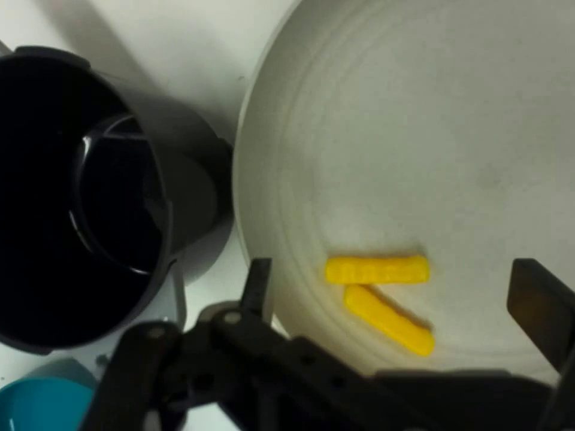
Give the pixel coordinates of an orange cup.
I can't answer that: there isn't an orange cup in the photo.
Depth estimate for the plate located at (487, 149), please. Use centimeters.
About 20.9 centimetres.
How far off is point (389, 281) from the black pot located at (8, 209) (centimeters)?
Looks like 18.4 centimetres.
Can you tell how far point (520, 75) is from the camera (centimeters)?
Roughly 20.1 centimetres from the viewpoint.
